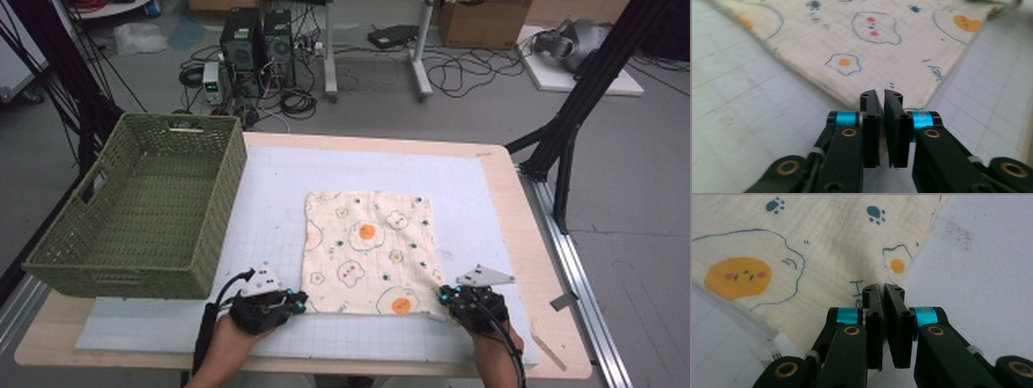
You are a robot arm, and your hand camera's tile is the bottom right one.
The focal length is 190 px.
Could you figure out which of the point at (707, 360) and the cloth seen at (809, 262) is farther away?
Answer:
The cloth seen at (809, 262)
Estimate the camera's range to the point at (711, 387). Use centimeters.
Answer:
9.3 centimeters
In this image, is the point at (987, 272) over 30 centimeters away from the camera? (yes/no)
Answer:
No
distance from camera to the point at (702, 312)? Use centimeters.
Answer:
10.9 centimeters
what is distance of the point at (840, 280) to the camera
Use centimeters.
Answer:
10.5 centimeters
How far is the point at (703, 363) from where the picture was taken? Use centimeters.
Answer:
9.7 centimeters
